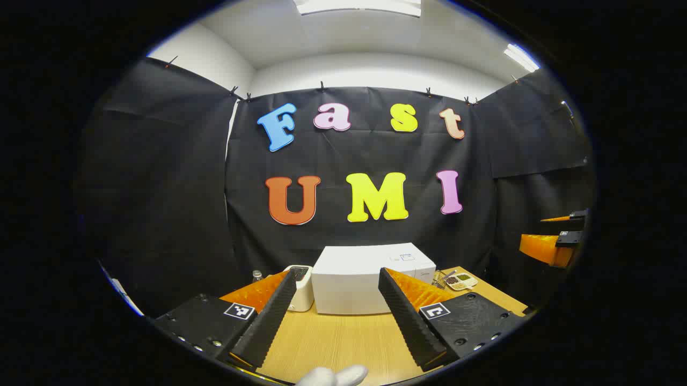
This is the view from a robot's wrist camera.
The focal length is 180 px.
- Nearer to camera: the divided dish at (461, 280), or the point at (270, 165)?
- the divided dish at (461, 280)
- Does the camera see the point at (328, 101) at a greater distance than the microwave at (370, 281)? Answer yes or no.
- yes
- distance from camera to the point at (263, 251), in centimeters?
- 84.5 cm
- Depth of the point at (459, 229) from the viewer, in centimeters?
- 83.5 cm
